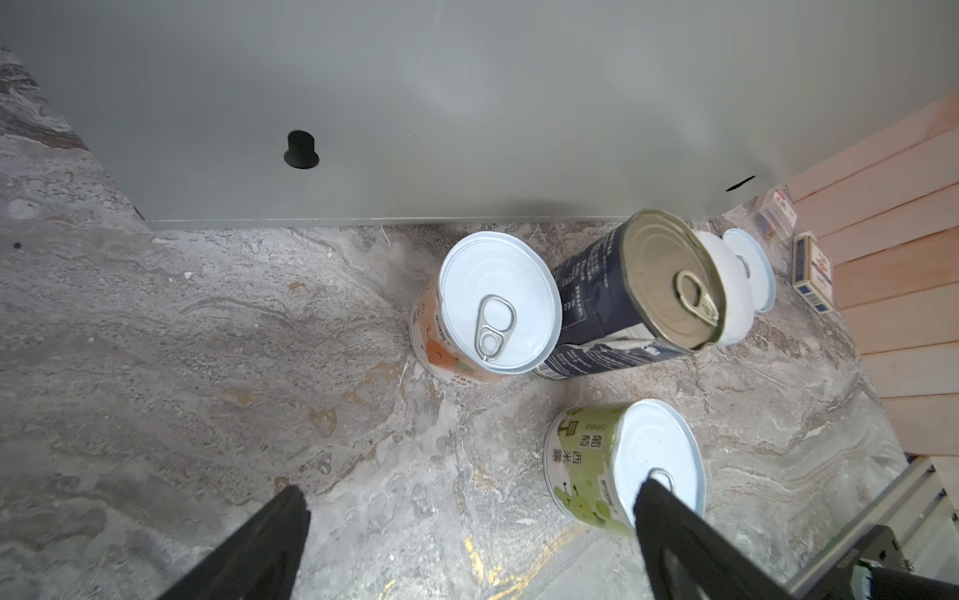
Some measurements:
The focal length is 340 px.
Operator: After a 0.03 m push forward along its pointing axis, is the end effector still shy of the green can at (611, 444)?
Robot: Yes
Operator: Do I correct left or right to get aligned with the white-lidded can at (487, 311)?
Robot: Right
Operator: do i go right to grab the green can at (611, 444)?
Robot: Yes
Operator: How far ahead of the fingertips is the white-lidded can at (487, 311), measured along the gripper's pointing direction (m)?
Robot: 0.096 m
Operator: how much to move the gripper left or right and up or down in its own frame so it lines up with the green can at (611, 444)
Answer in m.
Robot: Right: 0.080 m / down: 0.059 m
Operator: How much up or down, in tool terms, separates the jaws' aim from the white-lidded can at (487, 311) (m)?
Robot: Up: 0.007 m
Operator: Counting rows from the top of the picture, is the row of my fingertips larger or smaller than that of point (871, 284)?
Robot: Larger
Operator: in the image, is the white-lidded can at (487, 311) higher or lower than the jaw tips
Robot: Higher
